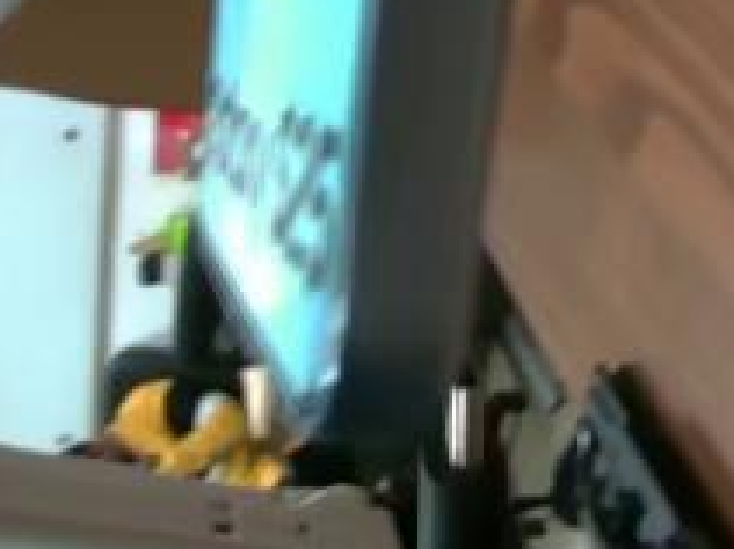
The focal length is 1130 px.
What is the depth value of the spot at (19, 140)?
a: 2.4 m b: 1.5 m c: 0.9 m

a

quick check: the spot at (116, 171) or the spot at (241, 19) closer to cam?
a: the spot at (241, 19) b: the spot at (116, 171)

a

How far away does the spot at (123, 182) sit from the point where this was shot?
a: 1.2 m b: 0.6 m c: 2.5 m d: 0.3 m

c

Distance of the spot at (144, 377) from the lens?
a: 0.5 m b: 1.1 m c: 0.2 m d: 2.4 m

d

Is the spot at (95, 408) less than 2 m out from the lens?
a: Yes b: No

b

